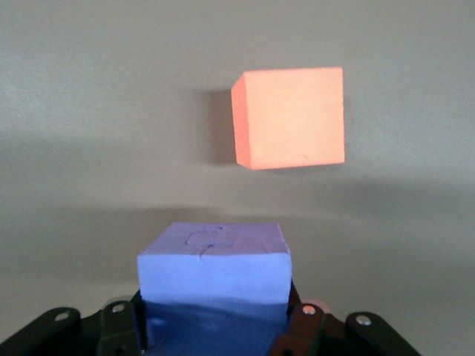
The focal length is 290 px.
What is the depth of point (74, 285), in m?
0.225
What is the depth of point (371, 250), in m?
0.262
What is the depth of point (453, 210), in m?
0.269
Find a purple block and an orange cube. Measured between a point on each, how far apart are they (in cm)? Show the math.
Purple block: at (215, 279), depth ≈ 11.3 cm
Orange cube: at (287, 110), depth ≈ 17.3 cm
Gap across the image ≈ 9.0 cm
Depth gap = 17.3 - 11.3 = 6.0 cm
Total distance = √(gap across the image² + depth gap²) = √(9.0² + 6.0²) = 10.8 cm
